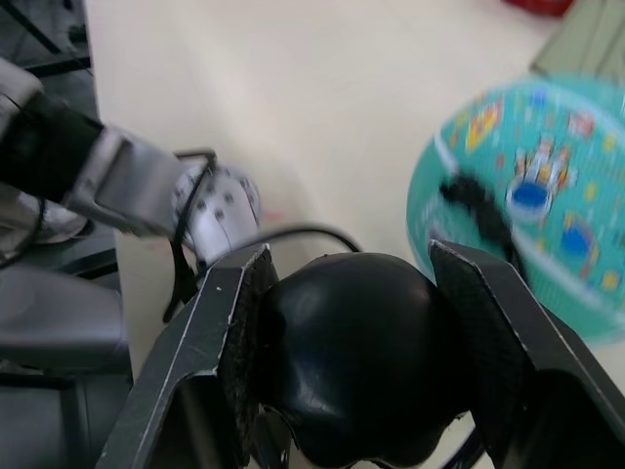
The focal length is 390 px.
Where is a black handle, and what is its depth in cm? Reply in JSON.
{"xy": [355, 342], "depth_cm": 7.1}
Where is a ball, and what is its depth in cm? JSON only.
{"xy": [546, 185], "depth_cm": 19.8}
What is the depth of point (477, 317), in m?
0.071
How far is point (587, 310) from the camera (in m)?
0.205
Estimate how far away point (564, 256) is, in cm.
19.8
